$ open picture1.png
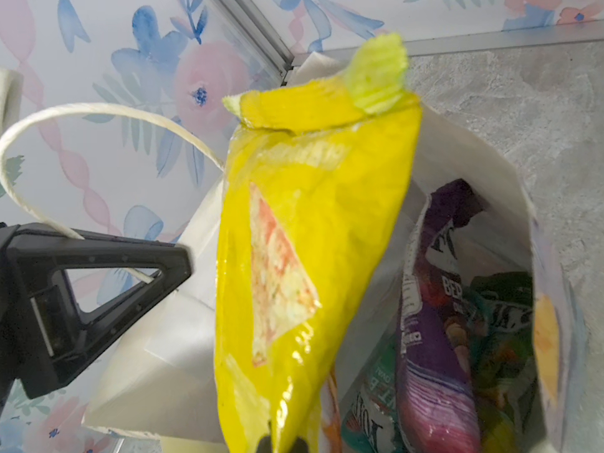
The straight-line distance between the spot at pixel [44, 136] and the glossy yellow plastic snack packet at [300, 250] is 51.9cm.
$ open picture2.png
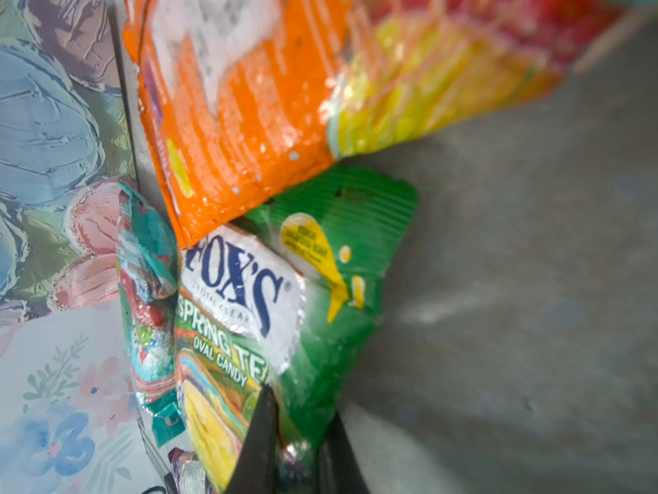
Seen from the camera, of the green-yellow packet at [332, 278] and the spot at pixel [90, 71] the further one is the spot at pixel [90, 71].
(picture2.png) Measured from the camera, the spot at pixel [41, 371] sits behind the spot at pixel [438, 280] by 38.4cm.
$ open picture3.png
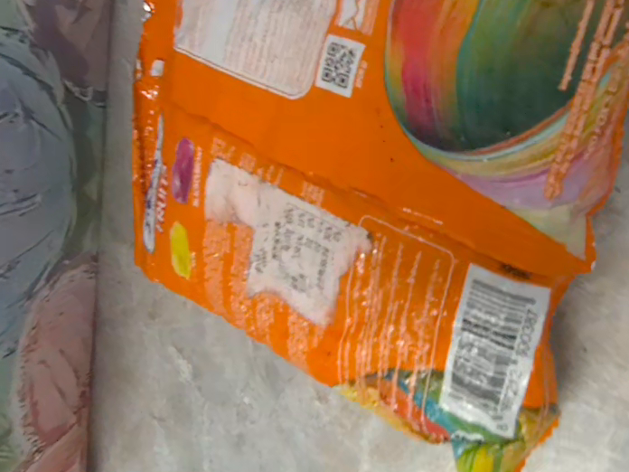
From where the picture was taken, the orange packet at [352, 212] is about 14.1cm away.
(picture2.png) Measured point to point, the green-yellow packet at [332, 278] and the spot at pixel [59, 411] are 71.1cm apart.
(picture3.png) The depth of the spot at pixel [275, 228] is 15.8cm.
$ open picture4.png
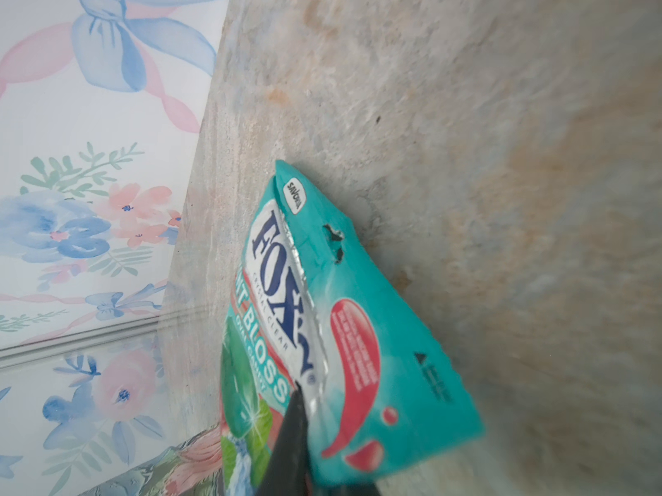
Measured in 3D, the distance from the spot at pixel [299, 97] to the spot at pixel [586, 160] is 12.3cm.
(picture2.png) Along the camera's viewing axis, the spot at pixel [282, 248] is 7.6cm out.
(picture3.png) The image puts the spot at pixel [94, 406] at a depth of 28.3cm.
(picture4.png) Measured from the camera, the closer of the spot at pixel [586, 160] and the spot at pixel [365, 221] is the spot at pixel [586, 160].
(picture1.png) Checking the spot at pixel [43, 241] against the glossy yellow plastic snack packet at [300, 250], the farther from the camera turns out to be the spot at pixel [43, 241].
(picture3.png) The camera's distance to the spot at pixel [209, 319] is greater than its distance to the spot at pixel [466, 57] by 11.0cm.
